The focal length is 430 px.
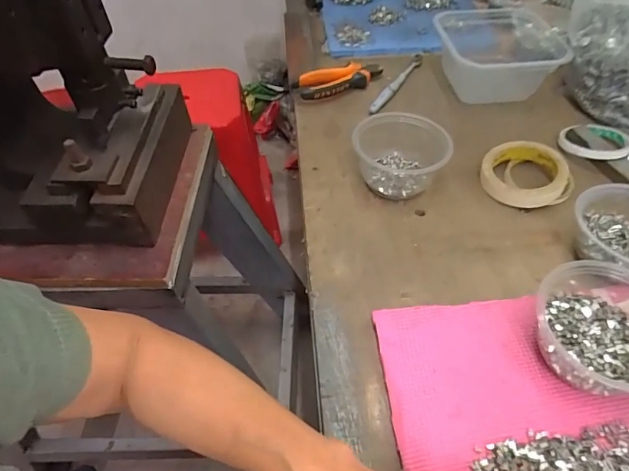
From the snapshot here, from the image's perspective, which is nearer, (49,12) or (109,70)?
(49,12)

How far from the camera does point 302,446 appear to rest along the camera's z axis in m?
0.29

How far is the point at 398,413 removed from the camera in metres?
0.36

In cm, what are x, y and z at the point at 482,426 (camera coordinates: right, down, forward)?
(13.8, 15.6, 34.6)

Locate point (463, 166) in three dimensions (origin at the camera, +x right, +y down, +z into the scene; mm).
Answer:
(200, -92, 567)

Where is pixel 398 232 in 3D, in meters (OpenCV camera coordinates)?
(0.099, -0.004, 0.494)

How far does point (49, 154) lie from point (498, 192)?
0.53 m

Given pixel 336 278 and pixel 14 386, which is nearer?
pixel 14 386

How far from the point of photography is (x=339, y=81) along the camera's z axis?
661 millimetres

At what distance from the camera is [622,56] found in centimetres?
57.6

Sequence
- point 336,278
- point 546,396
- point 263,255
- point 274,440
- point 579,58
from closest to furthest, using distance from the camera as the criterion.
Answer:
point 274,440 < point 546,396 < point 336,278 < point 579,58 < point 263,255

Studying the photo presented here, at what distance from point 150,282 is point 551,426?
430 millimetres

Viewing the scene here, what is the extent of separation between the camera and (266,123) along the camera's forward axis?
1.63 meters

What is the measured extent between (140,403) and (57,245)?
29.3 centimetres

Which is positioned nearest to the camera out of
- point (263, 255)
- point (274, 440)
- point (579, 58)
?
point (274, 440)

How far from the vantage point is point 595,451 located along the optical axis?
325mm

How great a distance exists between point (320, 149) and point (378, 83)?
176mm

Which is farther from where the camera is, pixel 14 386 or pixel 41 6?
pixel 41 6

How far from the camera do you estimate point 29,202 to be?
1.593ft

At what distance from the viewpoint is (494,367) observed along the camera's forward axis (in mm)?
377

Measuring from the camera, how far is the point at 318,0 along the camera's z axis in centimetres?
85.4

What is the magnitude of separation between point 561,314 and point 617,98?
388 millimetres

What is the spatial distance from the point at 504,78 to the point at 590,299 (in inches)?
14.09
